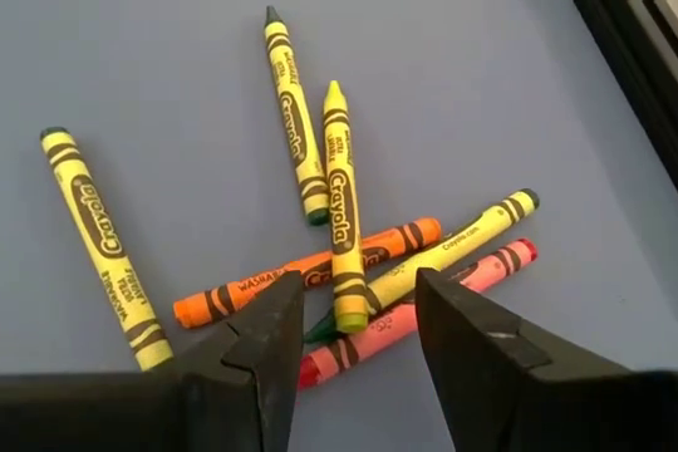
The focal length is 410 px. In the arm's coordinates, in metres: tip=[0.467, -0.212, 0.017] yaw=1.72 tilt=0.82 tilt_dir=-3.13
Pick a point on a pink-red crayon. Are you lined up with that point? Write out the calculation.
Pink-red crayon: pixel (391, 329)
Where the gripper would land if lowered straight down: (356, 298)
Offset right in the picture ≈ 0.011 m
Offset up in the picture ≈ -0.007 m
Picture right, in the arm's axes = (cos(yaw), sin(yaw)) = (cos(1.72), sin(1.72)) = (-0.149, 0.989)
Picture up, in the arm's axes = (-sin(yaw), cos(yaw)) = (-0.989, -0.149)
Move = offset right × picture right + offset up × picture up = 0.011 × (-0.149, 0.989) + (-0.007) × (-0.989, -0.149) = (0.005, 0.012) m
Target = tip + move = (0.467, -0.212) + (0.005, 0.012) = (0.472, -0.200) m
Length of the move = √(0.005² + 0.012²) = 0.013 m
Lined up (within 0.02 m)? 0.013 < 0.02, so yes
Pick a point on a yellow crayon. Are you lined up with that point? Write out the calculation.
Yellow crayon: pixel (340, 206)
Where the gripper would land if lowered straight down: (356, 298)
Offset right in the picture ≈ -0.004 m
Offset up in the picture ≈ 0.028 m
Picture right, in the arm's axes = (cos(yaw), sin(yaw)) = (cos(1.72), sin(1.72)) = (-0.149, 0.989)
Picture up, in the arm's axes = (-sin(yaw), cos(yaw)) = (-0.989, -0.149)
Move = offset right × picture right + offset up × picture up = -0.004 × (-0.149, 0.989) + 0.028 × (-0.989, -0.149) = (-0.027, -0.008) m
Target = tip + move = (0.467, -0.212) + (-0.027, -0.008) = (0.440, -0.220) m
Length of the move = √((-0.027)² + (-0.008)²) = 0.028 m
Lined up (within 0.02 m)? 0.028 ≥ 0.02, so no
